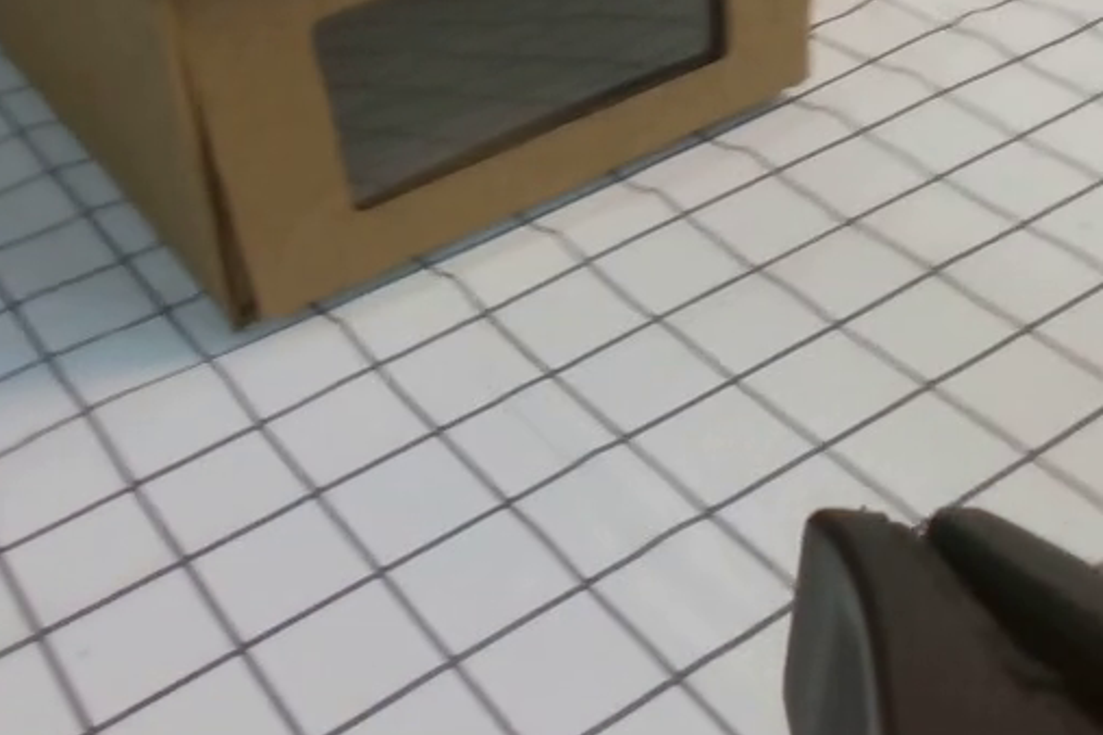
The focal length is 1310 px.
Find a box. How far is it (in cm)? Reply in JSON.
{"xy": [342, 83], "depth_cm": 44.1}
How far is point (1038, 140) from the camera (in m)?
0.523
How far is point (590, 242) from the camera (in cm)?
49.9
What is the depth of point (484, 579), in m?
0.388
